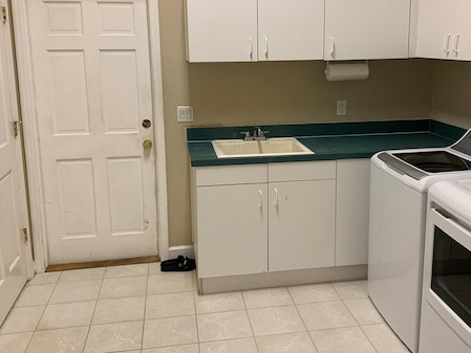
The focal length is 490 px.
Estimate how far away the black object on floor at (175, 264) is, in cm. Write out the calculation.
Opposite edges: (159, 264), (195, 263)
Actual size ~ 25.3 cm
Size in the image = sqrt((195 - 159)**2 + (264 - 263)**2) = 36 px
Depth = focal length * actual size / size in the image = 490 * 25.3 / 36 = 344.4 cm
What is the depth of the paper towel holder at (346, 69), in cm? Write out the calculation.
Opposite edges: (324, 71), (369, 70)
Actual size ~ 30.7 cm
Size in the image = sqrt((369 - 324)**2 + (71 - 70)**2) = 45 px
Depth = focal length * actual size / size in the image = 490 * 30.7 / 45 = 334.3 cm
